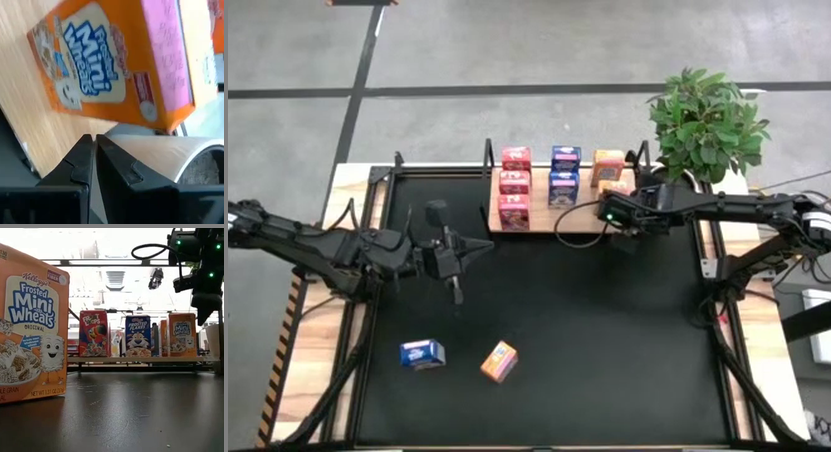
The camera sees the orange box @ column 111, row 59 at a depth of 9.9 cm.
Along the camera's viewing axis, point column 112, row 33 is 9.0 cm out.
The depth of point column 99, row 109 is 12.4 cm.
